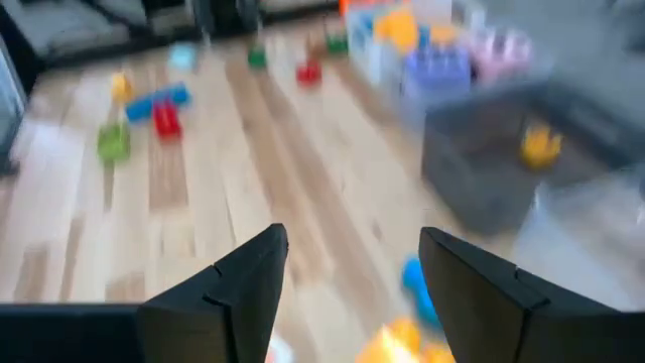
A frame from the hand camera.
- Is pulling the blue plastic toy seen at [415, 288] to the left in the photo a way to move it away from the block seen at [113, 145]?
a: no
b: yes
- a: no
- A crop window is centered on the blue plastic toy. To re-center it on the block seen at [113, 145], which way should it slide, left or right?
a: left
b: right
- a: left
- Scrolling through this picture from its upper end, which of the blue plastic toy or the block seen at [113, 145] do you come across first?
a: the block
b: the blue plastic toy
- a: the block
